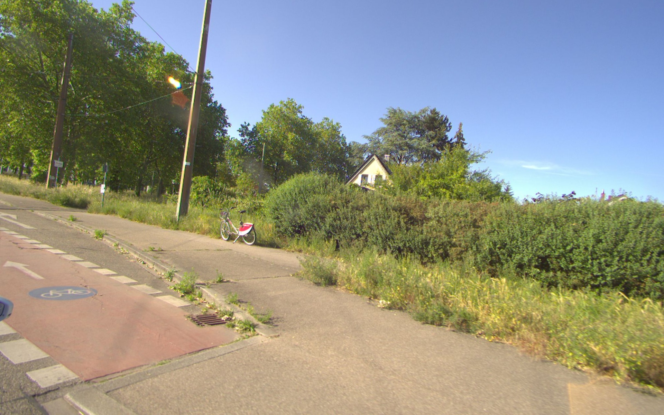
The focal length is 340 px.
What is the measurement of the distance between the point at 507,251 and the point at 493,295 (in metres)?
3.49

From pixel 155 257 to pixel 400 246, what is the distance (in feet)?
19.5

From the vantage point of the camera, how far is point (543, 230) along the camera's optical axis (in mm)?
7509

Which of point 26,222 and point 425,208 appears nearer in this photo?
point 425,208

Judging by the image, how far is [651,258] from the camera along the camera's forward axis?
6.57 metres

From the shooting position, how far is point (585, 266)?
7.03m

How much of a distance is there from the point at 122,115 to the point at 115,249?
23.7 meters

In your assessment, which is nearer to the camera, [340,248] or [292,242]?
[340,248]

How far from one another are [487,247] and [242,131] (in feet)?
160

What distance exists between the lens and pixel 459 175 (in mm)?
13863

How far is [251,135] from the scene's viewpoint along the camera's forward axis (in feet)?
172

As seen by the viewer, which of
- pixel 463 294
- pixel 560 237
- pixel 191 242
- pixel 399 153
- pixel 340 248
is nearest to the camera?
pixel 463 294

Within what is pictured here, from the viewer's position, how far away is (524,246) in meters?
7.63

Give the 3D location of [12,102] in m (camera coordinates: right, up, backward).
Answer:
(-22.05, 7.57, -23.44)

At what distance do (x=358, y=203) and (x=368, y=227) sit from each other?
38.6 inches

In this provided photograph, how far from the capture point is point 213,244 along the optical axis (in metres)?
10.4

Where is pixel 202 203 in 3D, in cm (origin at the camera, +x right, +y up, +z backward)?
(-765, 74, -1996)

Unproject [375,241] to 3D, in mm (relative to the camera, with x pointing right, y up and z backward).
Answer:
(1172, -682, -9665)

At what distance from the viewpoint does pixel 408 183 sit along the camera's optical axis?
16188 millimetres

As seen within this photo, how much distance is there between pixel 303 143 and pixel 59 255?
50.6 metres

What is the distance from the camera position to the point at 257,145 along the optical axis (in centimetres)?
5206

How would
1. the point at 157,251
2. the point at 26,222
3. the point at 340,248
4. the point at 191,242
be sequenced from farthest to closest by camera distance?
the point at 26,222 → the point at 191,242 → the point at 340,248 → the point at 157,251
